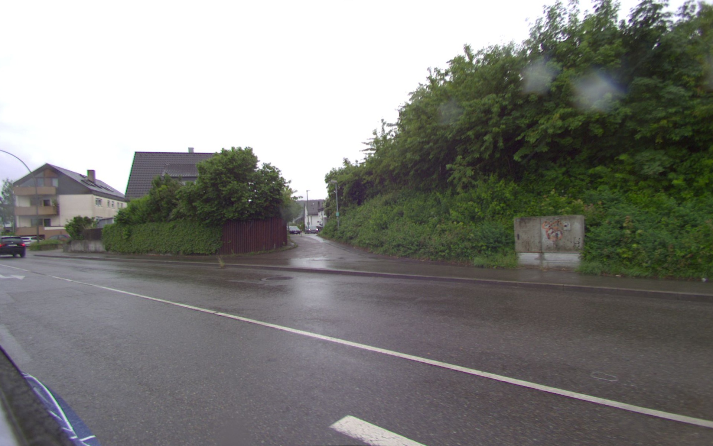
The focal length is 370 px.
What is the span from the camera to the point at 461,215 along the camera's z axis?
44.2ft

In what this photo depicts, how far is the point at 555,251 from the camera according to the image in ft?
37.2

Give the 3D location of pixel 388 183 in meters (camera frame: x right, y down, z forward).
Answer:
(2.21, -2.23, 22.07)

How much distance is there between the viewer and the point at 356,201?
93.9 feet

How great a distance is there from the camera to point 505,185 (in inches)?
521

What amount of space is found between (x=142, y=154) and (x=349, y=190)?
21.7 metres

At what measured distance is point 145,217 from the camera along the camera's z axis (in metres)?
22.3

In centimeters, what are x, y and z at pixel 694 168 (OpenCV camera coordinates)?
(1065, -159, 1147)

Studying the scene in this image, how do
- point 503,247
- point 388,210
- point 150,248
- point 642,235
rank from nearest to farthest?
point 642,235 → point 503,247 → point 388,210 → point 150,248

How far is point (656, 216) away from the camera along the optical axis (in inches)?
411

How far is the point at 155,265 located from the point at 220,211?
3918 millimetres

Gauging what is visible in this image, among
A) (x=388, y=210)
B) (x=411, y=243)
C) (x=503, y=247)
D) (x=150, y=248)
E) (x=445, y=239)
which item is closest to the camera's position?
(x=503, y=247)

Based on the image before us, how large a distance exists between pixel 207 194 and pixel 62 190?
4757 cm

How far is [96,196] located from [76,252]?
29344 mm

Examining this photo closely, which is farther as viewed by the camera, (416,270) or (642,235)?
(416,270)

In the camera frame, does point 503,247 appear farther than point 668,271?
Yes

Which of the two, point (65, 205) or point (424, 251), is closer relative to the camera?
point (424, 251)

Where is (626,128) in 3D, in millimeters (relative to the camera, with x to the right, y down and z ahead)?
(8956, -2953, 12045)

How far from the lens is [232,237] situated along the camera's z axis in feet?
62.7

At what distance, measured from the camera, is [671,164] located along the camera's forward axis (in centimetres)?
1132

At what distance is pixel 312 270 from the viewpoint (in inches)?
503

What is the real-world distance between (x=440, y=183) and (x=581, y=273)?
28.3ft

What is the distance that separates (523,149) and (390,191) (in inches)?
347
